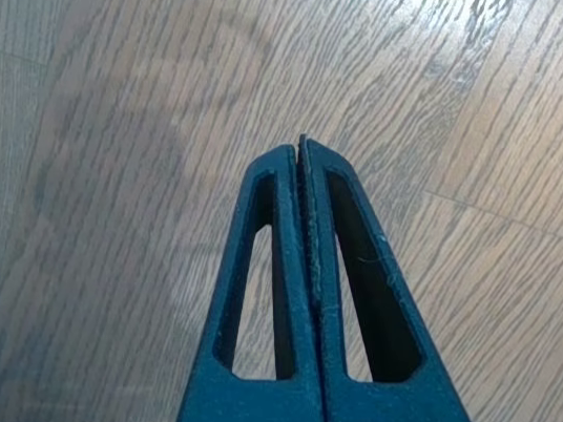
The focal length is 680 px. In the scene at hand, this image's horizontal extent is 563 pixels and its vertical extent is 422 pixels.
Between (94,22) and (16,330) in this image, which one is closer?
(94,22)

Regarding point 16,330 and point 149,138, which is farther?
point 16,330

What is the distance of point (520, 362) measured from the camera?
495 mm

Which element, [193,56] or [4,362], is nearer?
[193,56]

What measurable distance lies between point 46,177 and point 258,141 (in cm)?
14.3

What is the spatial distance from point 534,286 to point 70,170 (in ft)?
1.056

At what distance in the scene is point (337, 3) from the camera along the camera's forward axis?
399 millimetres

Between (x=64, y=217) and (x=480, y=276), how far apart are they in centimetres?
28.5

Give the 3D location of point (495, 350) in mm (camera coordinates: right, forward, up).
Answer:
(150, 490, -99)

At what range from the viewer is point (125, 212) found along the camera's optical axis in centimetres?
44.7

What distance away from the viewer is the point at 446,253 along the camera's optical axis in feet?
1.511

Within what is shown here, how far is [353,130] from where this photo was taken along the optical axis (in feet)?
1.407

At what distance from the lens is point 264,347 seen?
47.9cm

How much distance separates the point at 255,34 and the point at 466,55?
0.128 metres

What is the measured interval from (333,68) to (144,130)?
0.125 metres

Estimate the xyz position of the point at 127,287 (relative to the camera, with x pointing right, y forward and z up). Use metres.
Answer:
(-0.109, 0.468, -0.053)

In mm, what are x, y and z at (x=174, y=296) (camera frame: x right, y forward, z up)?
(-76, 471, -60)

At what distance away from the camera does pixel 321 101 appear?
1.380 ft

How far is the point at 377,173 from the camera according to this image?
43.9 centimetres

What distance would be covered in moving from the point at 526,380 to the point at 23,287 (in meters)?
0.367

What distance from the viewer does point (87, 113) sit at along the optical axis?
42.2 centimetres
